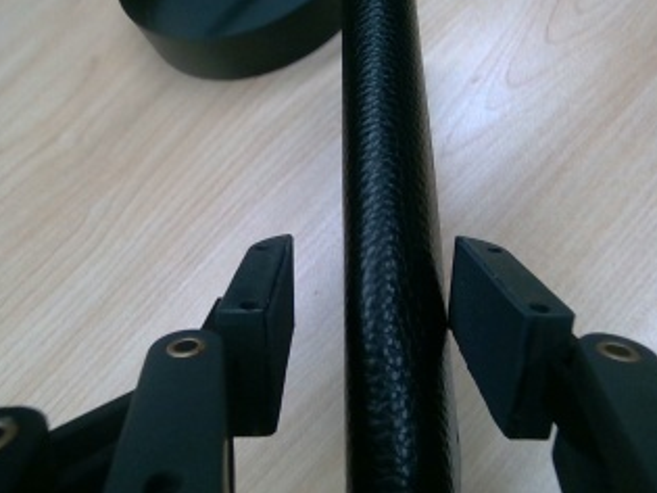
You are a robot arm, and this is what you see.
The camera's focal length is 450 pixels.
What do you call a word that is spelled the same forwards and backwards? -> A palindrome
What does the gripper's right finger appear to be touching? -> A black, leathery-looking object
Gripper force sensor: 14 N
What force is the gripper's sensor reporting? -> 14 N
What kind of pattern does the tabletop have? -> Woodgrain
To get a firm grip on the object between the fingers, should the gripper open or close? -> Close
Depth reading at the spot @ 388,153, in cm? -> 11.0
